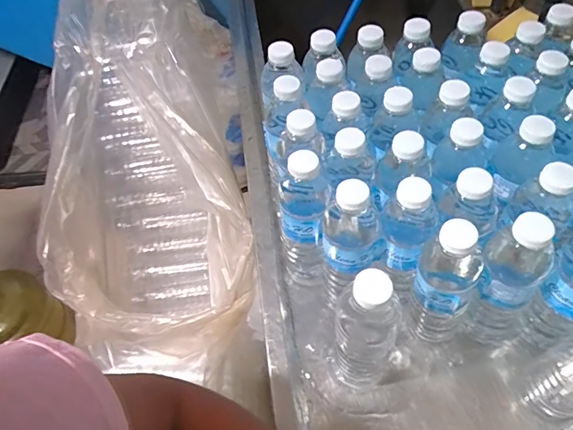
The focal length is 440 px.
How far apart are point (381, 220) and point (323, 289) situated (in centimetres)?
17.5

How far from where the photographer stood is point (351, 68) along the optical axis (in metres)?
0.587

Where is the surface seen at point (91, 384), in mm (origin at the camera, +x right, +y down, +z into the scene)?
(-133, 116, 310)

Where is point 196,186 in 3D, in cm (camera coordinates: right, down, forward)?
(-18.7, -5.8, 93.4)

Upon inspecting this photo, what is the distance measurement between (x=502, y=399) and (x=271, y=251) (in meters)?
0.331

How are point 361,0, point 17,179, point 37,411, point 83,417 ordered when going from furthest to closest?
point 17,179
point 361,0
point 83,417
point 37,411

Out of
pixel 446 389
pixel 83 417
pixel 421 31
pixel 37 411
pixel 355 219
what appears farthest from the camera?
pixel 421 31

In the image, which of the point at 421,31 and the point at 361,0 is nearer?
the point at 421,31

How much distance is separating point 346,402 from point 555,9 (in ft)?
1.778

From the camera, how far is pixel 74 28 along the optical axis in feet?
2.583

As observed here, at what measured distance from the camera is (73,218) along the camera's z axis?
0.780m

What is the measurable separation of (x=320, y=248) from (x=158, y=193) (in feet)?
1.726

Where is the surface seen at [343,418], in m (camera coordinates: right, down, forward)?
(0.064, 0.226, 0.491)

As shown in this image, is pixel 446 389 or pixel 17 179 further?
pixel 17 179

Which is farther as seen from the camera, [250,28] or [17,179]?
[17,179]

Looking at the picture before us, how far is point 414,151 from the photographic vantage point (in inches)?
17.57

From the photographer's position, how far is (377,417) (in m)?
0.488

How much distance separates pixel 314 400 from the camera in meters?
0.506

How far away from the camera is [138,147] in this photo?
38.10 inches

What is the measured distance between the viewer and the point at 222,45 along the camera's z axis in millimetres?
1326

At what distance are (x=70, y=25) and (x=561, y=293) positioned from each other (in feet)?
2.762

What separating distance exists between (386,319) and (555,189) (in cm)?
23.7

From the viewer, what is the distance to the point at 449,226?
0.386 metres
